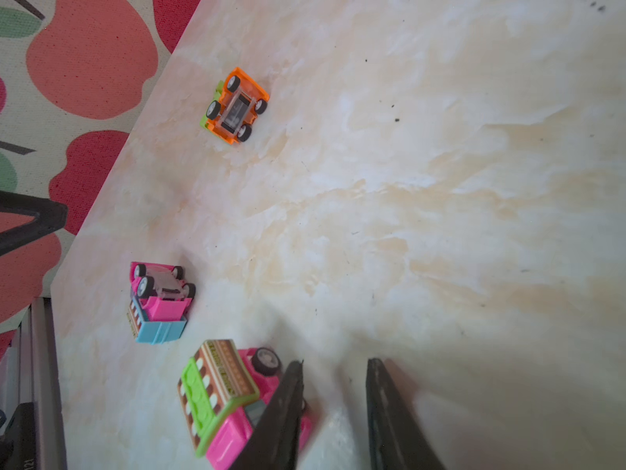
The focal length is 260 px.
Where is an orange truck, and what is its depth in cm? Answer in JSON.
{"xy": [240, 100], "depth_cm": 19.4}
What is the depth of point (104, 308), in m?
0.255
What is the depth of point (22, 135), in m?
0.374
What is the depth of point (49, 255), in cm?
42.6
